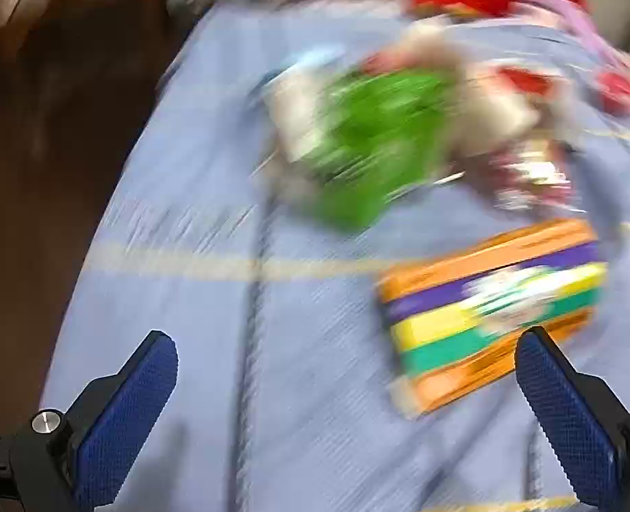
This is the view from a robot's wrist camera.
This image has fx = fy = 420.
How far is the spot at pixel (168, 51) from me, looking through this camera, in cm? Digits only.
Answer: 133.2
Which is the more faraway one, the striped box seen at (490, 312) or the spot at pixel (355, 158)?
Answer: spot at pixel (355, 158)
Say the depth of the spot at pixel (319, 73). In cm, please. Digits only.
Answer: 20.9
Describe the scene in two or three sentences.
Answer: A gripper with two dark, blue-padded fingers is over a surface covered in light blue cloth. An orange item with colored stripes lies near the right finger, and a blurry cluster of green, white and red items sits farther back. The area to the left of the cloth is dark brown.
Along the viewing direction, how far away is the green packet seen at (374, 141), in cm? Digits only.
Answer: 18.4
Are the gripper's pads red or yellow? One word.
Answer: Blue.
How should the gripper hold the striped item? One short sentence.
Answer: Grip it gently across its narrower side so it isn't crushed.
